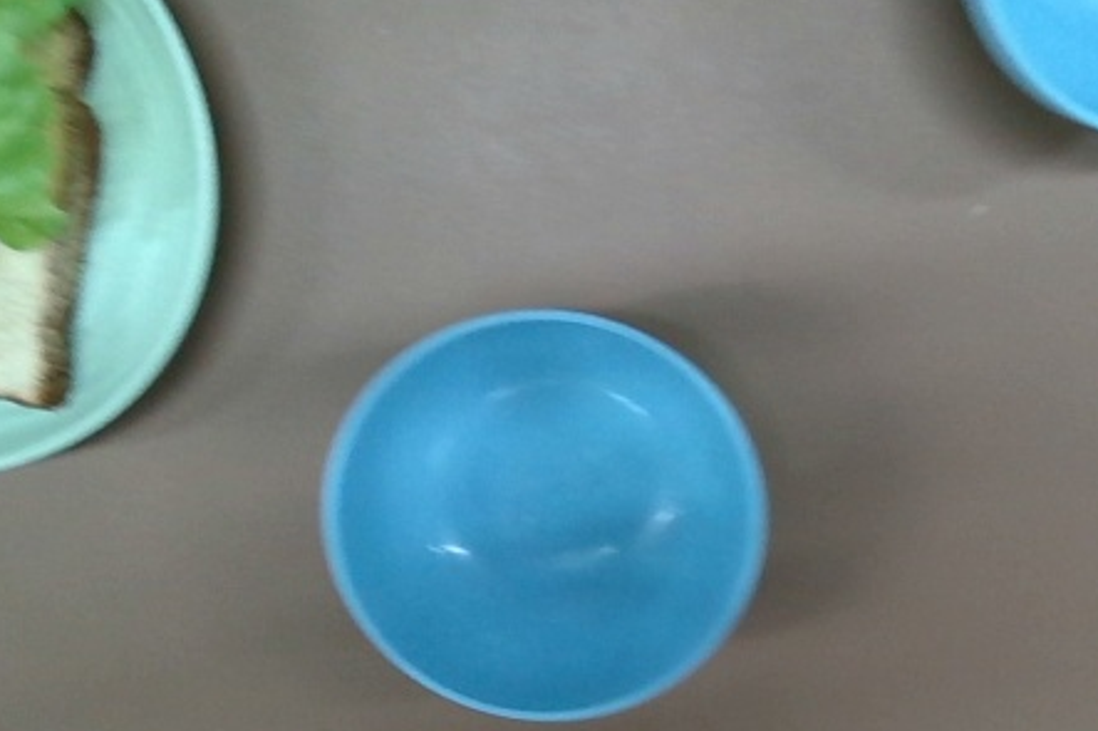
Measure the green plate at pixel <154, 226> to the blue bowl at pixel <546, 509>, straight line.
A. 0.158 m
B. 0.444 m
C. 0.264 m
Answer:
A.
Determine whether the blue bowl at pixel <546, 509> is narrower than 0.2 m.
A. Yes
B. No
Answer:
A.
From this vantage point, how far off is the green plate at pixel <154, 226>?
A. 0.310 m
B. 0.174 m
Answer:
A.
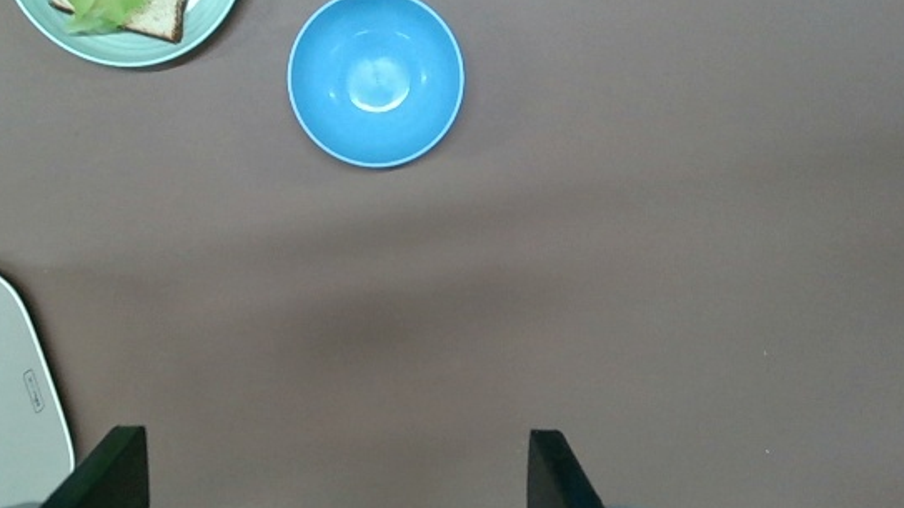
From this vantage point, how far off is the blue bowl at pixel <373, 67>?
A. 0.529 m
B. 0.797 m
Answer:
A.
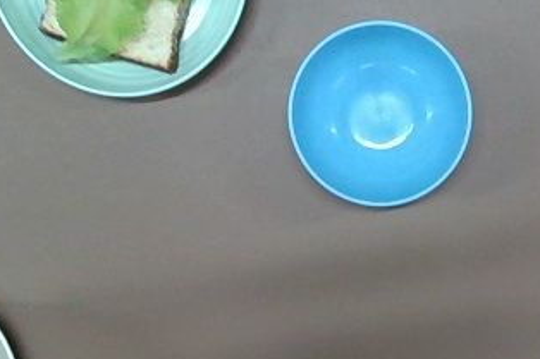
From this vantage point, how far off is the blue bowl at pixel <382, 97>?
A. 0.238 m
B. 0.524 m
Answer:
B.
